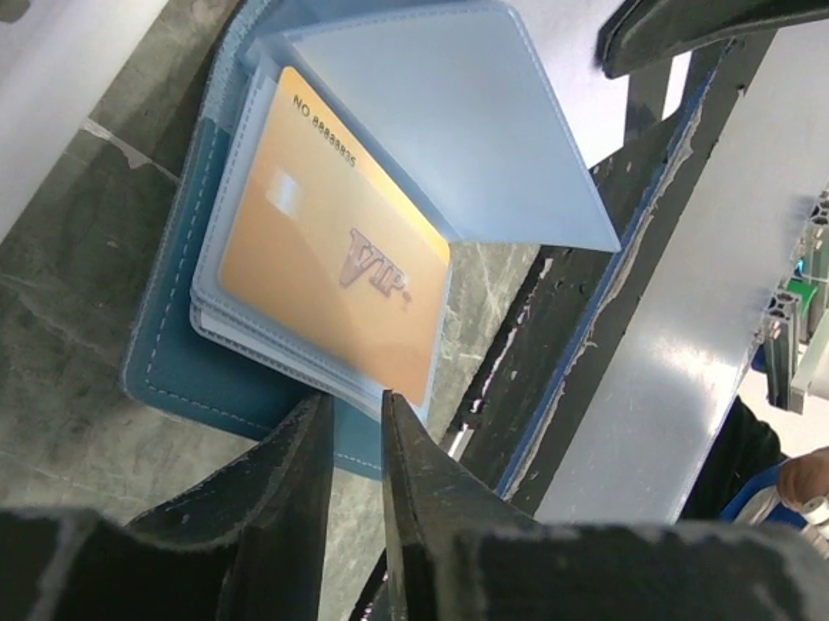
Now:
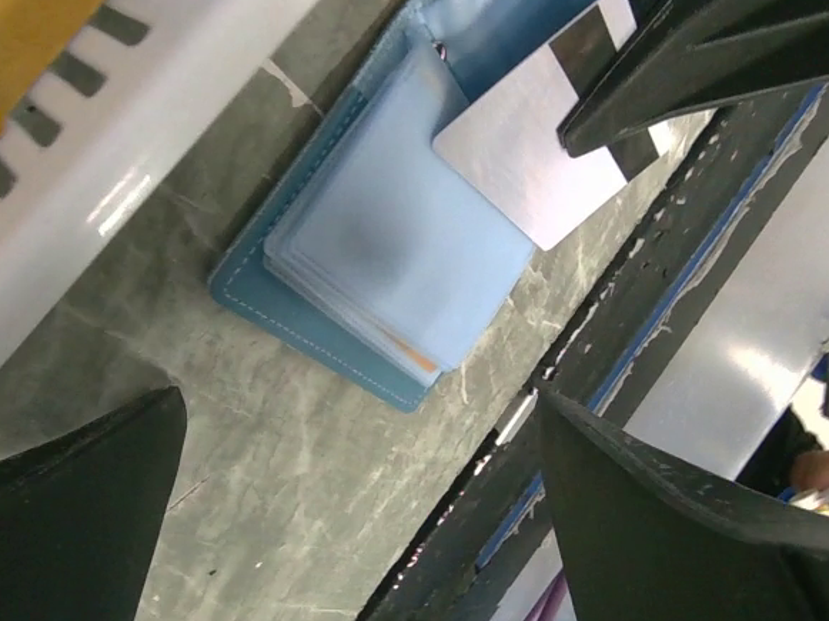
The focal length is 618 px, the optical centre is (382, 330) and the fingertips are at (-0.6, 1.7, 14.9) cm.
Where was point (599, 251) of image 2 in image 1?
[507, 276]
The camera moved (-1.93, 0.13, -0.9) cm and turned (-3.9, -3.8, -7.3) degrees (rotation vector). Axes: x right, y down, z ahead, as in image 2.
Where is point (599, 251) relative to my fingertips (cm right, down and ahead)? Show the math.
Match in image 1: (507, 276)
Lens distortion: small
Corrected for the turn = (507, 276) rotated by (3.9, 3.8, 7.3) degrees = (560, 252)
Disparity in x = 560 − 599 = -39 px
Pixels from centre = 560 − 382 = 178 px
Depth = (focal length × move right − pixels from centre × move ahead) ÷ disparity = (618 × (-1.93) − 178 × (-0.9)) ÷ (-39) = (-1192.74 − (-160.2)) ÷ (-39) = -1032.54 ÷ (-39) = 26.5 cm
Right of the camera = (x − centre x) × depth ÷ focal length = (599 − 382) × 26.5 ÷ 618 = 9.3 cm
Down from the camera = (y − centre y) × depth ÷ focal length = (251 − 330) × 26.5 ÷ 618 = -3.4 cm
Offset = (right, down, depth) − fingertips = (9.3, -3.4, 26.5) − (-0.6, 1.7, 14.9) = (9.9, -5.1, 11.6) cm
If I closed now, would that point be between the fingertips? no
